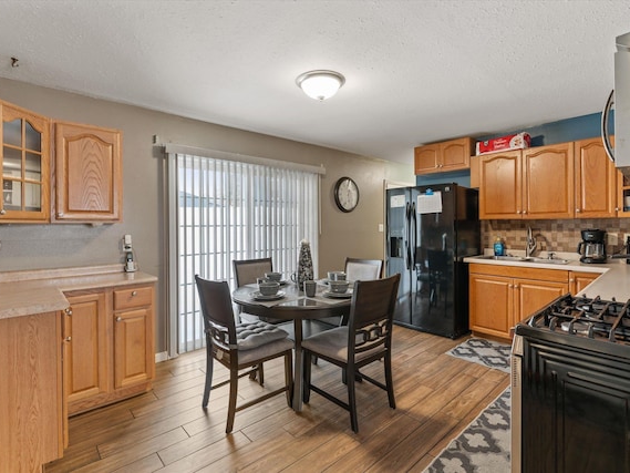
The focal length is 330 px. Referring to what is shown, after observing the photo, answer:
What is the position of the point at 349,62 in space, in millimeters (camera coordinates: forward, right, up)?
(2250, 233, 1178)

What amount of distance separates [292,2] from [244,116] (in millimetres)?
1760

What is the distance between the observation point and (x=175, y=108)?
3059 millimetres

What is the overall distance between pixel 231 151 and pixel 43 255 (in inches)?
74.8

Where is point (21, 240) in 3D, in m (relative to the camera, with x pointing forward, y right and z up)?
(2.46, -2.14, -0.03)

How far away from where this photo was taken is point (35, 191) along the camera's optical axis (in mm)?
2287

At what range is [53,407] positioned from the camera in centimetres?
172

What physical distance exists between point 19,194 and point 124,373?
4.56ft

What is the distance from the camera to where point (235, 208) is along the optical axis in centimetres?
359

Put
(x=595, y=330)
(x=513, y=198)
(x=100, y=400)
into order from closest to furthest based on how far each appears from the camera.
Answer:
(x=595, y=330) < (x=100, y=400) < (x=513, y=198)

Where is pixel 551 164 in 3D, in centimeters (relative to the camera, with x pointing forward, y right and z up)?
(332, 239, 73)

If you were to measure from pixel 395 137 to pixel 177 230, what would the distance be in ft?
9.06

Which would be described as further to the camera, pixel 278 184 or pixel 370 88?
pixel 278 184

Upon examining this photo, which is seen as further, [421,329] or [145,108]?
[421,329]

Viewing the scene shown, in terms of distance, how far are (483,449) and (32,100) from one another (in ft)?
12.6

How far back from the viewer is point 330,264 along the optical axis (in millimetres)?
4689

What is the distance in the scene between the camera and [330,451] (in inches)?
72.6

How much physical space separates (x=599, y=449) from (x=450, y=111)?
2868 millimetres

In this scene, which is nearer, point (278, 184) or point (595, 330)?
point (595, 330)

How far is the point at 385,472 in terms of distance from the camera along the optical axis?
1.69 meters

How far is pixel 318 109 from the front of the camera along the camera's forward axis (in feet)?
10.3

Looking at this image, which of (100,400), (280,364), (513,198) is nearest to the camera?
(100,400)

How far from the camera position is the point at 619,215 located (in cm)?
296
